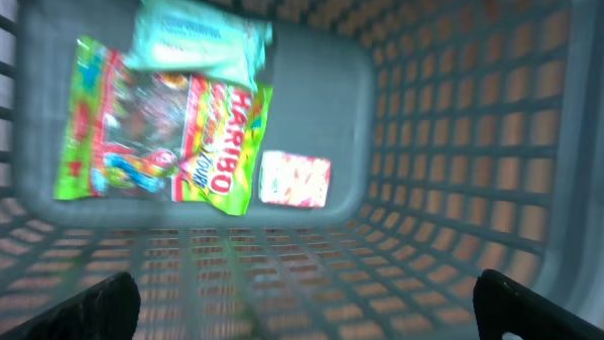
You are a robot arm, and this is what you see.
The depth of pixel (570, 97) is 21.6 cm.
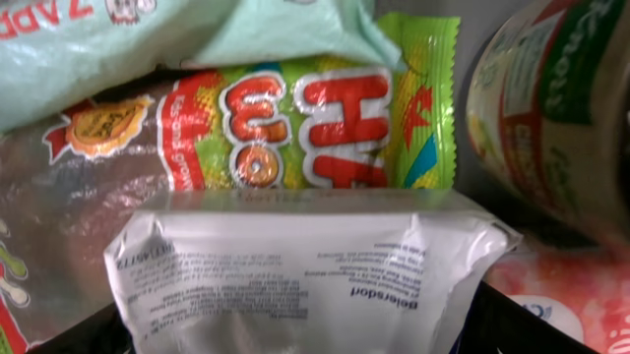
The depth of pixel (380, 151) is 8.8 cm.
